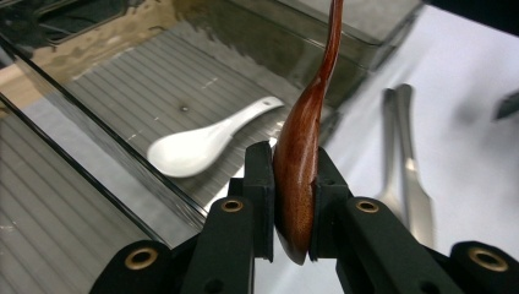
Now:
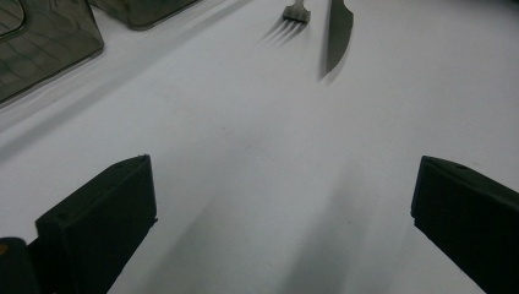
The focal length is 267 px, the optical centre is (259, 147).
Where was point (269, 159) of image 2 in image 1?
out of view
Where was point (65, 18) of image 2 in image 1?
out of view
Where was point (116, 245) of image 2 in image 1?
on the gripper
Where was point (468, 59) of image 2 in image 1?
out of view
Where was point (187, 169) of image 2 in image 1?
out of view
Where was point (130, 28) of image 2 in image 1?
hidden
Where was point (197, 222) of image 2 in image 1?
out of view
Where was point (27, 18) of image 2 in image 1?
out of view
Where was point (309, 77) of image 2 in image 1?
out of view
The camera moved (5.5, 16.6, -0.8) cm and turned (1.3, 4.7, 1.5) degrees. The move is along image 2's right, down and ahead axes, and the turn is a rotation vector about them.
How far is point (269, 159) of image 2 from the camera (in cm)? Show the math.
In image 1: out of view, so can't triangulate
Depth by eye ≈ 14.2 cm
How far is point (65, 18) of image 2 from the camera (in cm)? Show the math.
In image 1: out of view, so can't triangulate
Depth by eye ≈ 14.2 cm
